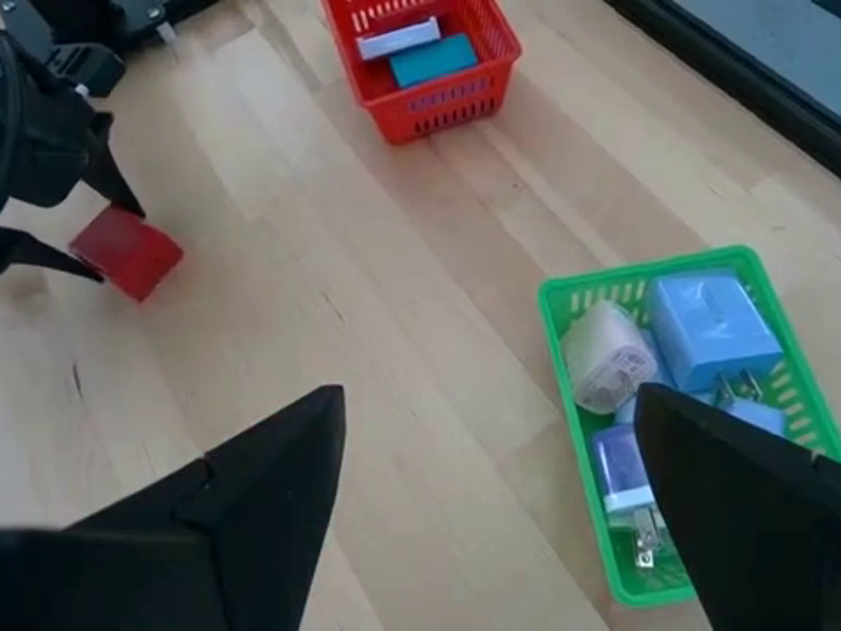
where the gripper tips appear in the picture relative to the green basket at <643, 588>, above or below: above
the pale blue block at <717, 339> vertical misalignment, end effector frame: down by 5 cm
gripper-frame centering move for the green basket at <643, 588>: right by 7 cm, down by 13 cm
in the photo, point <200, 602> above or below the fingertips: below
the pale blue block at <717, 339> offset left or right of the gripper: right by 12 cm
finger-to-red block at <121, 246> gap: 36 cm
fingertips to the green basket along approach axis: 8 cm
